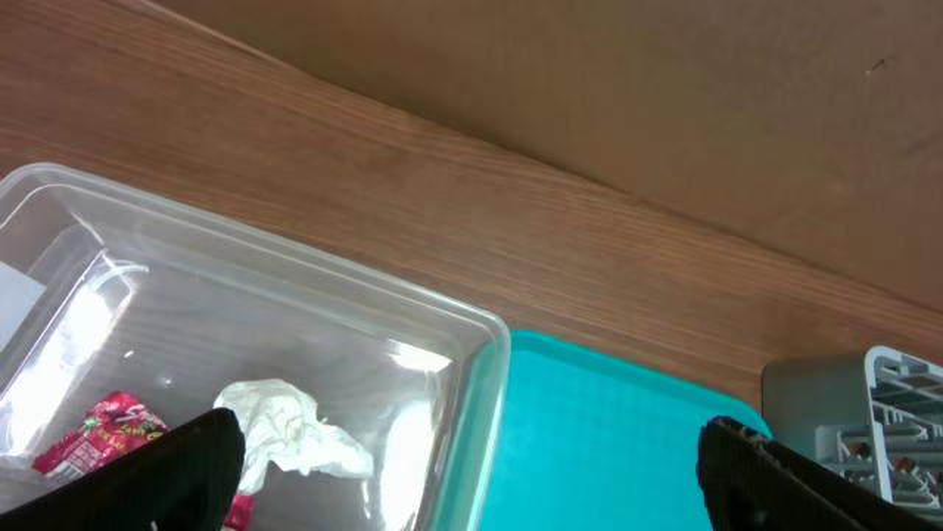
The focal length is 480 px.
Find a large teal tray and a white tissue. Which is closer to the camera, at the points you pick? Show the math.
Large teal tray: pixel (604, 419), depth ≈ 42.7 cm
White tissue: pixel (305, 444), depth ≈ 31.9 cm
Comparison: 31.9 < 42.7
Answer: white tissue
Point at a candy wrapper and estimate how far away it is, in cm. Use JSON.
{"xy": [123, 427], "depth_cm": 30.5}
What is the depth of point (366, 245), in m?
0.431
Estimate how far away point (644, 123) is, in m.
0.437
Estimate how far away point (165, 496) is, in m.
0.072
